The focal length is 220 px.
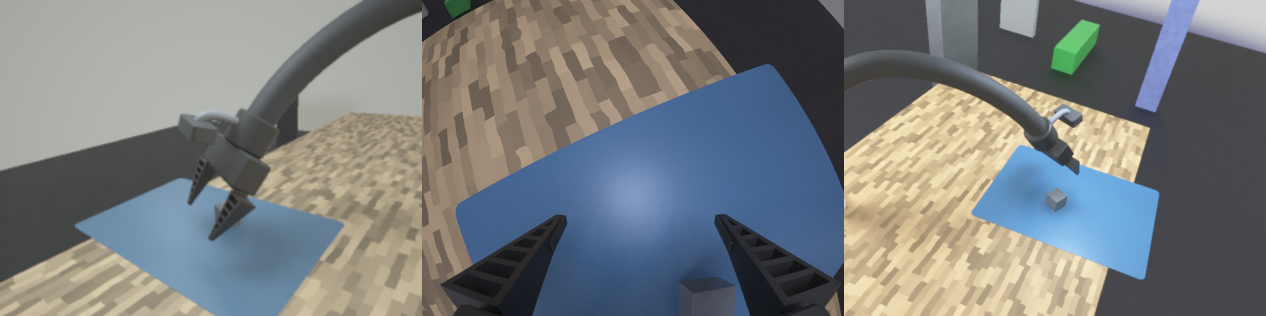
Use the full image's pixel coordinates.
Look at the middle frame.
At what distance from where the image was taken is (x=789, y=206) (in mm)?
202

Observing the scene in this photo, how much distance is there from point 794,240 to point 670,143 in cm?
18.1

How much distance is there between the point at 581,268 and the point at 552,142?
0.117 m

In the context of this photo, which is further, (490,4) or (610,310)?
(490,4)

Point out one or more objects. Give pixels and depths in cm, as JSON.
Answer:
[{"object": "block", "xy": [706, 297], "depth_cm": 13.9}]

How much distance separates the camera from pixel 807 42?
1.711m

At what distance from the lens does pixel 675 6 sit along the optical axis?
0.893ft

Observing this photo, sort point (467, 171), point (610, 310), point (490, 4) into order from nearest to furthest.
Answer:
point (610, 310) < point (467, 171) < point (490, 4)

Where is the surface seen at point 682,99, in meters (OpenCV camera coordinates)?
(0.052, -0.061, 0.224)

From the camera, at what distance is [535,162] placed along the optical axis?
0.194 meters

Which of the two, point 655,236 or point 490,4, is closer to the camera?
point 655,236

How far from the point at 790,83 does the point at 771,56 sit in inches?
11.58

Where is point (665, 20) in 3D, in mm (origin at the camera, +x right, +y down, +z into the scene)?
(43, -187, 260)

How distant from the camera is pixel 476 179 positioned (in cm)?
18.4

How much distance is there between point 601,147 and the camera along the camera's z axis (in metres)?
0.203

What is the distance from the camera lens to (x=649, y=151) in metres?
0.205

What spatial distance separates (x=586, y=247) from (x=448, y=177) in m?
0.166

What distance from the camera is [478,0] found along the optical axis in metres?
1.487
